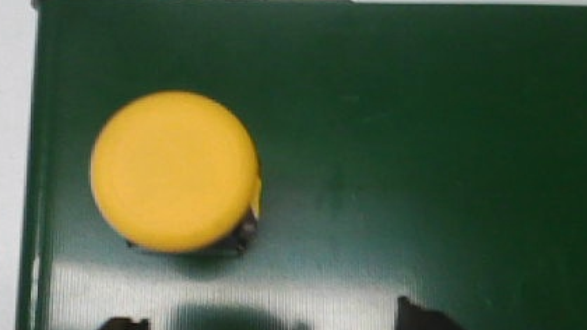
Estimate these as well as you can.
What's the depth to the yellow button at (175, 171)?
147 millimetres
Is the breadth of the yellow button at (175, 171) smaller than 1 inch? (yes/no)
No
